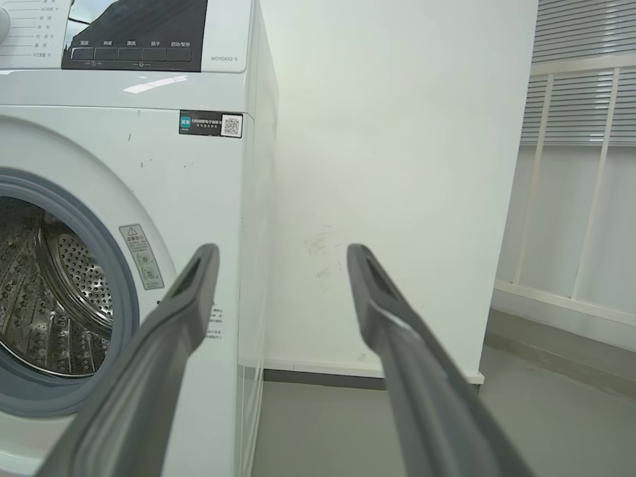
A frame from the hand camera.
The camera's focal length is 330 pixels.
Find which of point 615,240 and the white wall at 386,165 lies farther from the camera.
point 615,240
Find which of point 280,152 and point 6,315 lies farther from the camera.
point 280,152
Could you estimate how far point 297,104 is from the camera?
36.9 in
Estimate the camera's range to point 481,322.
42.3 in
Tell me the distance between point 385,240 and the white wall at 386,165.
8.8 in
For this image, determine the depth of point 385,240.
40.1 in
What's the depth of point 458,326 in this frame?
42.3 in
